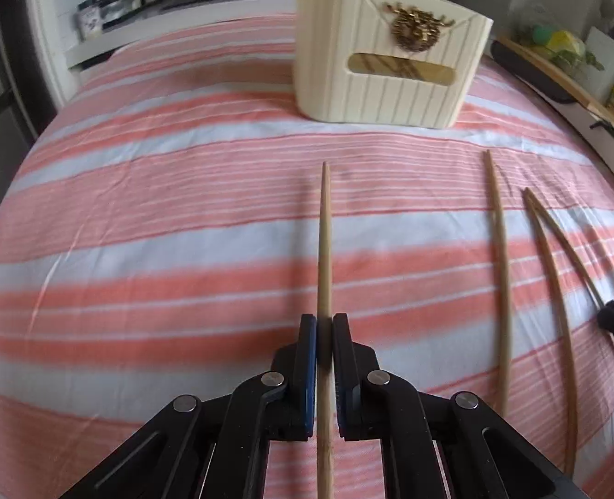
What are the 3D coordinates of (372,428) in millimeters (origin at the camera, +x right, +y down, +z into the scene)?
(16, 46, 62)

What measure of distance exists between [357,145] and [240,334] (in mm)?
162

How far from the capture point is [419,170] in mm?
198

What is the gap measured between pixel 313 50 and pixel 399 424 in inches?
8.98

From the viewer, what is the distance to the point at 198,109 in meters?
0.231

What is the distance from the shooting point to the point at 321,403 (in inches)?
4.09

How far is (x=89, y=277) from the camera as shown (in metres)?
0.138

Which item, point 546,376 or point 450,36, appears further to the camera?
point 450,36

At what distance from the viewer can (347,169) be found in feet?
0.633

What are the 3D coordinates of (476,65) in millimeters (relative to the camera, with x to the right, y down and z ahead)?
(147, -163, 178)

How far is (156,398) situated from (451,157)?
26.7cm

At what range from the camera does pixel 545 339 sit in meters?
0.126

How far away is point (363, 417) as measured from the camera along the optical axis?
2.52 inches

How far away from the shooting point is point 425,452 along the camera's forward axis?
0.145ft

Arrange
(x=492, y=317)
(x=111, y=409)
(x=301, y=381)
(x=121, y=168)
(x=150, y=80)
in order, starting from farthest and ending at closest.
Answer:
(x=150, y=80) > (x=121, y=168) > (x=492, y=317) > (x=111, y=409) > (x=301, y=381)

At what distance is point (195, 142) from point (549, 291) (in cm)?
29.1

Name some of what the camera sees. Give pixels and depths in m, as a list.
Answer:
- wooden chopstick (324, 240): 0.149 m
- cream utensil holder (383, 82): 0.195 m

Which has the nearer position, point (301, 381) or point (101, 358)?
point (301, 381)
